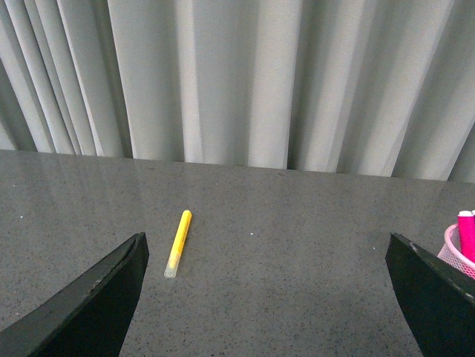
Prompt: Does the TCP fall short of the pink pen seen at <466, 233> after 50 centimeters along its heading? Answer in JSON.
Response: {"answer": false}

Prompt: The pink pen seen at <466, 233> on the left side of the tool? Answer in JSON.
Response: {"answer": false}

